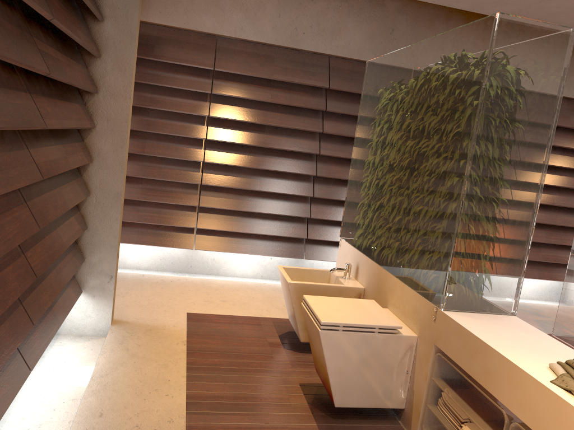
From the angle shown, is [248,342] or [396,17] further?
[396,17]

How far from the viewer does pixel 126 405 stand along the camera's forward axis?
215 centimetres

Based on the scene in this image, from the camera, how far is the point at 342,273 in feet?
10.4

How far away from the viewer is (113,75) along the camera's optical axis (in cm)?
272

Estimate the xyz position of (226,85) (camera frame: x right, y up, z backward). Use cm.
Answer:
(-50, 107, -412)

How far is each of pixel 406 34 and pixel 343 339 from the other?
10.4 ft

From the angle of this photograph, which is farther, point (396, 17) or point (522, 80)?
point (396, 17)

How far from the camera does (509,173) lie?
6.63 ft

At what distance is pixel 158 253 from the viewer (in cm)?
439

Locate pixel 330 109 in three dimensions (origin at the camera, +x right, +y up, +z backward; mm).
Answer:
(375, 911, -4286)

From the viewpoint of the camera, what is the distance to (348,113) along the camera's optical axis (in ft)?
14.2

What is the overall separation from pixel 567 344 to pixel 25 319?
11.4 ft

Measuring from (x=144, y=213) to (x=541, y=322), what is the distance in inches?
137

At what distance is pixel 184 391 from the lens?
233 cm

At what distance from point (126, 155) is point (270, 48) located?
6.31ft

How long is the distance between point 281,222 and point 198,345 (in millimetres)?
1789

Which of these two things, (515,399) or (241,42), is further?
(241,42)

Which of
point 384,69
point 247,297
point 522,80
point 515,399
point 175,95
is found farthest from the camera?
point 175,95

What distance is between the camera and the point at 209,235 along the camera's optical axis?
4331 mm

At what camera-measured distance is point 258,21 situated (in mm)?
4122

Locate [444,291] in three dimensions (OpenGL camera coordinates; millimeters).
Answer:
(655, -318, -2063)

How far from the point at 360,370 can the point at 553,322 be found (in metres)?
2.83

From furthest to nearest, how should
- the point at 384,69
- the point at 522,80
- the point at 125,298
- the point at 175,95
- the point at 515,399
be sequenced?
the point at 175,95, the point at 125,298, the point at 384,69, the point at 522,80, the point at 515,399
